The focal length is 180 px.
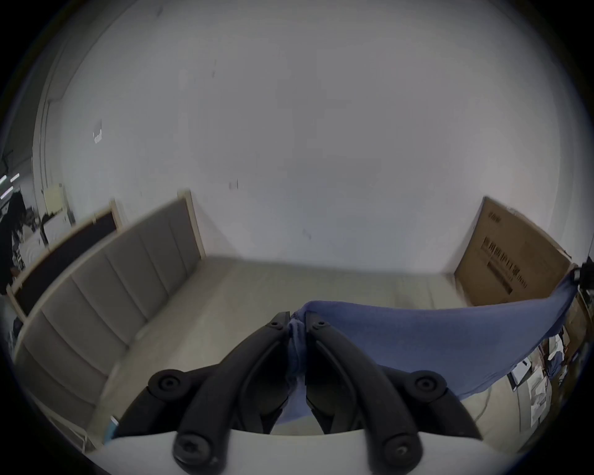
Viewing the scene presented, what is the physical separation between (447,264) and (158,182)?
5.469ft

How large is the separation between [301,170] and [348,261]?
464mm

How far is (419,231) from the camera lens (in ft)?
2.227

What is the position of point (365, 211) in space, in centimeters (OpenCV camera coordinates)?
(28.0, -11.2, 68.3)

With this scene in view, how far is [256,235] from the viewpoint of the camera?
2.688 feet

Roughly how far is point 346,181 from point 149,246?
801 millimetres

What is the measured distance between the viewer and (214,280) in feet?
2.407

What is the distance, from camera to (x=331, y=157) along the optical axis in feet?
1.986

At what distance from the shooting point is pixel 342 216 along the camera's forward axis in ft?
2.331

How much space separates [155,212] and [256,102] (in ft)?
1.932

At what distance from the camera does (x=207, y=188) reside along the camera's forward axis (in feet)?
2.418

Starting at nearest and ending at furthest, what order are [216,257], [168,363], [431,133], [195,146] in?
[168,363]
[431,133]
[195,146]
[216,257]

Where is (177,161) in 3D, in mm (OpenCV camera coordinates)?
(-593, -382, 687)

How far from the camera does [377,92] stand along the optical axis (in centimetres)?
44.6

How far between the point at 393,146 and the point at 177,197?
96.1 centimetres

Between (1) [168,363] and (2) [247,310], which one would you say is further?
(2) [247,310]

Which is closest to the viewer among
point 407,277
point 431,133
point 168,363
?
point 168,363

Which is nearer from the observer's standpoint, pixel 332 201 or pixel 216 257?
pixel 332 201

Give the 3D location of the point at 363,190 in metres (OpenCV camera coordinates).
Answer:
(0.259, -0.187, 0.646)

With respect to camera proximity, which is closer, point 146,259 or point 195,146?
point 146,259

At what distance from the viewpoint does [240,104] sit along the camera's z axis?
54.3 cm

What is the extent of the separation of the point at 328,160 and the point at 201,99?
24.74 inches

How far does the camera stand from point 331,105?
50.8 centimetres
